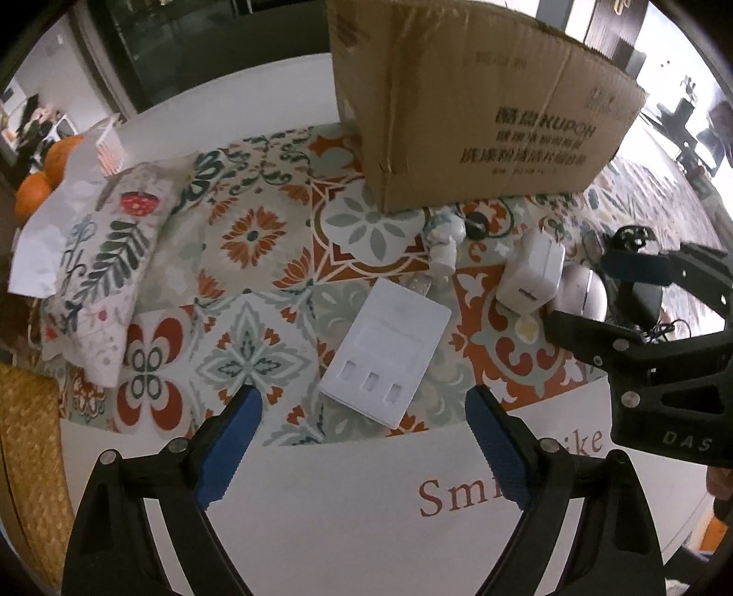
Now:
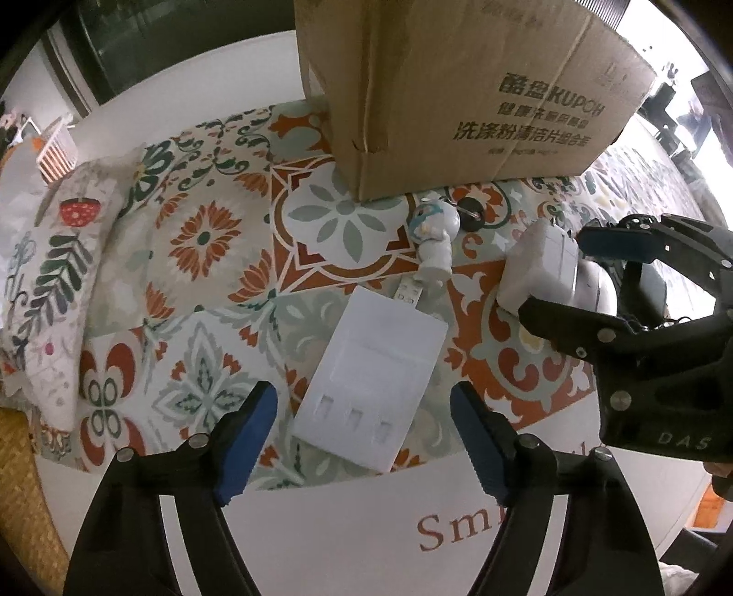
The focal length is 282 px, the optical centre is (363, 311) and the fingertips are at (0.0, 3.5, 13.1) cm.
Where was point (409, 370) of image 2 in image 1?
[417, 346]
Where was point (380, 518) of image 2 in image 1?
[386, 478]
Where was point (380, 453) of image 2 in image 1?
[390, 410]
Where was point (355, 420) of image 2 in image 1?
[372, 382]
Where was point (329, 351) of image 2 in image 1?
[352, 330]
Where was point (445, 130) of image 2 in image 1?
[453, 155]
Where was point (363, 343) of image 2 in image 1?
[381, 323]
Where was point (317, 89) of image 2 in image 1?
[350, 114]
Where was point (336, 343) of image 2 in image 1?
[359, 324]
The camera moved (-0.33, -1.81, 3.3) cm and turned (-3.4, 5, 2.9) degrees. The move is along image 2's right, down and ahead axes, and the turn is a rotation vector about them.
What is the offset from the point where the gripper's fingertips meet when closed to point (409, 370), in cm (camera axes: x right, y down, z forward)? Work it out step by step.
In image 1: (417, 346)
Lens distortion: small
With the camera's turn undone = (417, 346) rotated by (3.4, -5, -2.9) degrees = (393, 327)
Disparity in y = 327 - 370 = -43 px
Pixels from centre = 327 - 311 = 16 px
Depth = (focal length * move down - pixels from centre * move ahead) / disparity = (282 * (-1.81) - 16 * 3.3) / (-43) = (-510.42 - 52.8) / (-43) = -563.22 / (-43) = 13.1 cm
Right of the camera = (x - centre x) * depth / focal length = (409 - 363) * 13.1 / 282 = 2.1 cm
Down from the camera = (y - centre y) * depth / focal length = (370 - 311) * 13.1 / 282 = 2.7 cm
From the fingertips = (right, down, depth) - fingertips = (2.1, 2.7, 13.1) - (0.0, 3.5, 13.1) = (2.1, -0.8, 0.0) cm
Between the fingers? maybe
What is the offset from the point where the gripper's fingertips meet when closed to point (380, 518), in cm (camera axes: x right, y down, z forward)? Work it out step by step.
In image 1: (386, 478)
Lens distortion: too large to triangulate
Estimated depth: about 11.5 cm
Right of the camera: about 0.8 cm
Down from the camera: about 10.5 cm
From the fingertips = (right, down, depth) - fingertips = (0.8, 10.5, 11.5) - (0.0, 3.5, 13.1) = (0.8, 7.0, -1.6) cm
Between the fingers? no
